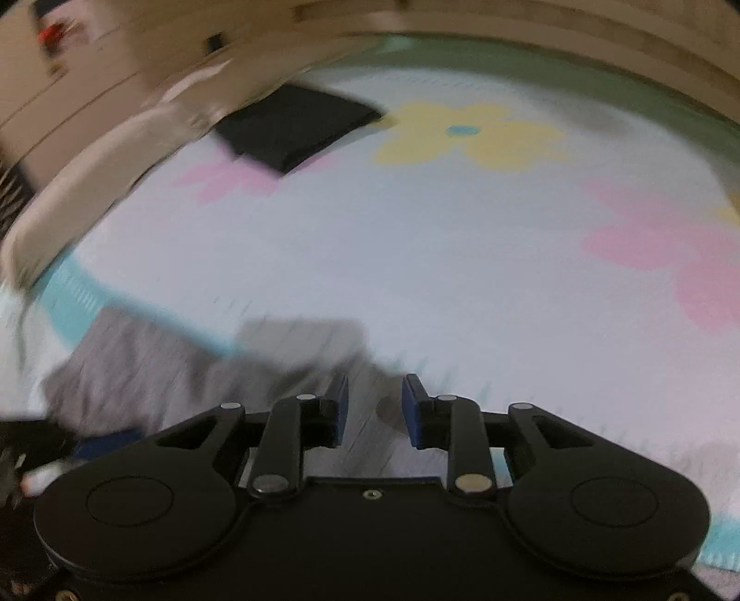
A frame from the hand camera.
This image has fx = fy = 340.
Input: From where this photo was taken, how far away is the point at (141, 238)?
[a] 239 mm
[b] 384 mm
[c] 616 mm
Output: b
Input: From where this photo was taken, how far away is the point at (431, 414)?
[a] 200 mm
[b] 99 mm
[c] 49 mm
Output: b
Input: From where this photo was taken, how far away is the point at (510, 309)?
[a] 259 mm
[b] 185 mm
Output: a
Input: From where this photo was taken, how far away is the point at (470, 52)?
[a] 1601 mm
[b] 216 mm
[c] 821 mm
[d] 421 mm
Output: c
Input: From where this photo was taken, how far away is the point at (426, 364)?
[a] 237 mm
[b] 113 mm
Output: a
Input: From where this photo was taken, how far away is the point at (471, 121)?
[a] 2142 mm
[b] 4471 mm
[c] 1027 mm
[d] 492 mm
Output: d
